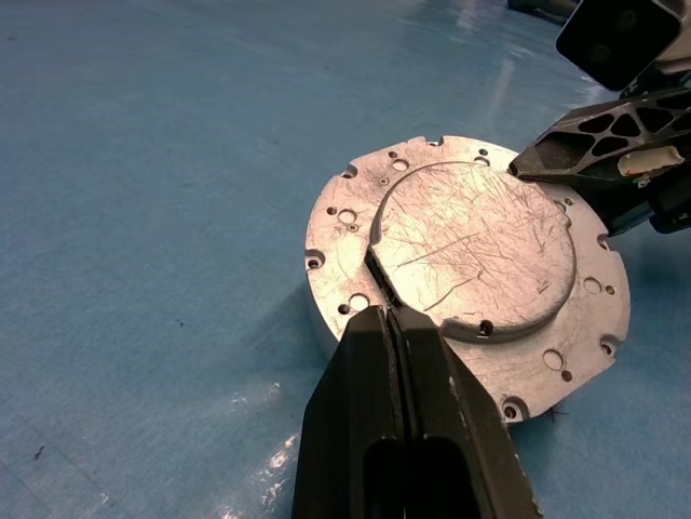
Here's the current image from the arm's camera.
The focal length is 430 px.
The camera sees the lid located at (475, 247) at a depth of 121 millimeters.
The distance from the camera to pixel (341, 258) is 120 millimeters.
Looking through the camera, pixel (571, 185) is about 149 millimeters away.
